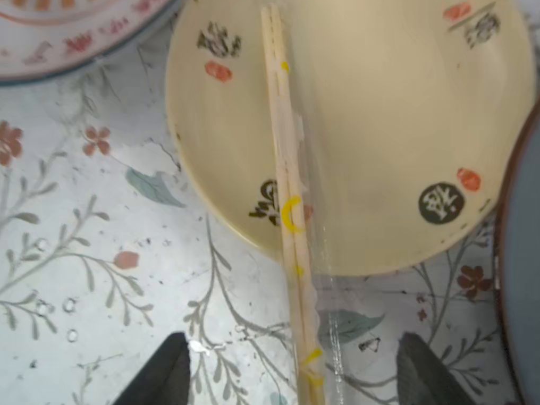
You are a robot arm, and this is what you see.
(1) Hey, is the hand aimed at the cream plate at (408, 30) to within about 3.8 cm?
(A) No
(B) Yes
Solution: A
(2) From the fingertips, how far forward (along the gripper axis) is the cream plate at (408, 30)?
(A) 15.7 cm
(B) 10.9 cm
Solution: B
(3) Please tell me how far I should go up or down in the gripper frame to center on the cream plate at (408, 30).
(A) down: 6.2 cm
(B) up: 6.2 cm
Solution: B
